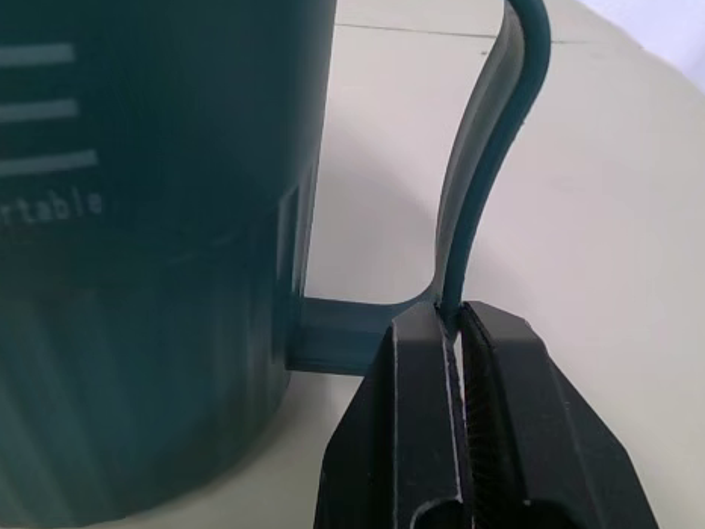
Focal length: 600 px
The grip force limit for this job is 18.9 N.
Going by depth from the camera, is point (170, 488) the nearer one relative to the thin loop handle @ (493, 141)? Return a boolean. false
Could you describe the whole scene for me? A dark teal container with pale stripes and some printed lettering fills the left side of the view, with a curved handle sticking out to its right. The black jaws of a gripper come up from the bottom edge and meet at the handle. Everything is set against a pale, off-white surface.
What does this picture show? It shows a close-up of black gripper jaws at the handle of a dark teal, mug-like container on a pale surface.
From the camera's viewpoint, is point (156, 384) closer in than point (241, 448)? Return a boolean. true
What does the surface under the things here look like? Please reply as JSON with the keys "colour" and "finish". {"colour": "off-white", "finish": "mostly plain and smooth, with a thin dark line across it"}
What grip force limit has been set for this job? The grip force limit is 18.9 N.
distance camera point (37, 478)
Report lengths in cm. 9
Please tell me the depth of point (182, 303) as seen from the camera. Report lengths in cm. 8
